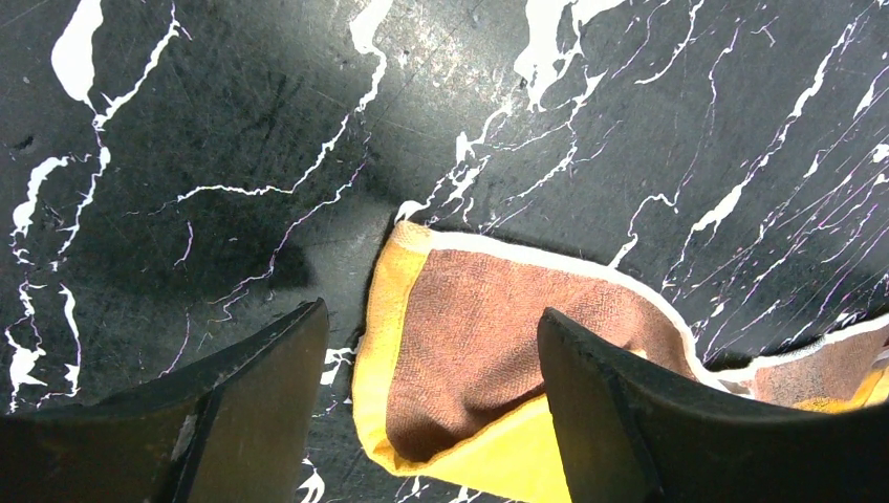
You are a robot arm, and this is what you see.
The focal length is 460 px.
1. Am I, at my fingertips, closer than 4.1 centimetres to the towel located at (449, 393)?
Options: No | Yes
No
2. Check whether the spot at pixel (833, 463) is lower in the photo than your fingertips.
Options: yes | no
yes
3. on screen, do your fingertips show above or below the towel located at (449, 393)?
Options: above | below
above
